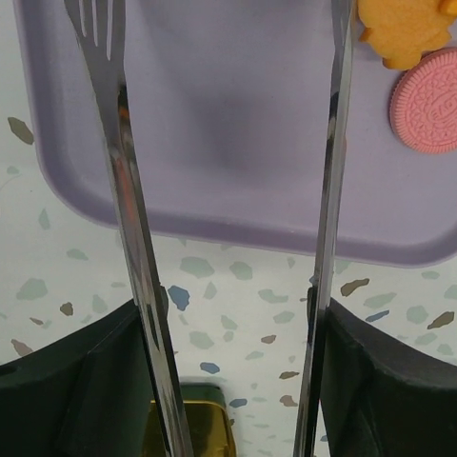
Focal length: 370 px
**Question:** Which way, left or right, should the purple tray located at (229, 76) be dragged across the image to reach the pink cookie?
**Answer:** Right

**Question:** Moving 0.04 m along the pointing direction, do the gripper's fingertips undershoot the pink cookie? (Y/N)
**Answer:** Y

